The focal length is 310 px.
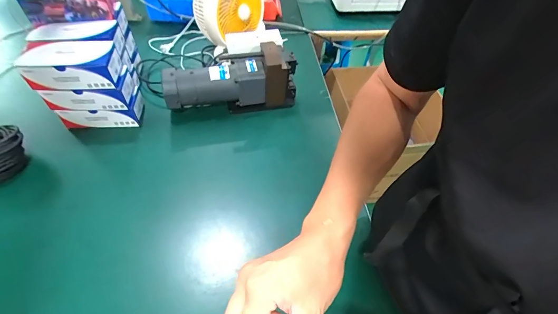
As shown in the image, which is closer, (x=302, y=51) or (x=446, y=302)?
(x=446, y=302)

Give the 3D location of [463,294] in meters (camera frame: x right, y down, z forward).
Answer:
(0.198, 0.148, 0.333)

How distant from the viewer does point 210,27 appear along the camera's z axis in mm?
893

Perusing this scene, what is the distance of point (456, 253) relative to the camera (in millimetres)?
337

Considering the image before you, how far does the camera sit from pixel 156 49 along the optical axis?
3.075 ft

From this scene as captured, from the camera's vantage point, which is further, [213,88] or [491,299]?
[213,88]

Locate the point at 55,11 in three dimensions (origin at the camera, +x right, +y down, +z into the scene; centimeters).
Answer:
(-48.0, -31.2, 66.8)

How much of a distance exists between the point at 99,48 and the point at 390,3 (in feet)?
3.066

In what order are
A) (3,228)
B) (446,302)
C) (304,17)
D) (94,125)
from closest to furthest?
(446,302) → (3,228) → (94,125) → (304,17)

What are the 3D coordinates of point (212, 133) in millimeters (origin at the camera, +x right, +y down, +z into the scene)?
(-161, -58, 751)

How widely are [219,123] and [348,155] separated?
0.476 metres

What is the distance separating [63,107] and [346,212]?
67.0 cm

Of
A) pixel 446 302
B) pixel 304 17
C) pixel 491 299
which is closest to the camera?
pixel 491 299

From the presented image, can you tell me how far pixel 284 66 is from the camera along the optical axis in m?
0.714

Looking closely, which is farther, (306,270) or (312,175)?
(312,175)

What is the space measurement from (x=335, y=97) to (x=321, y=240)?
95.6 centimetres

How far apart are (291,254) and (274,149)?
0.481 meters

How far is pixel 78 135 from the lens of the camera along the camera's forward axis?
72.8 cm

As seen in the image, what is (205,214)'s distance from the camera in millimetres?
670

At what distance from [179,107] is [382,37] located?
2.528 feet

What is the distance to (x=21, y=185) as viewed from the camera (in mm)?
653

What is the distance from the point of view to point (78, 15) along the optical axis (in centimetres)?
67.7

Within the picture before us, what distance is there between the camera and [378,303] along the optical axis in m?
0.539
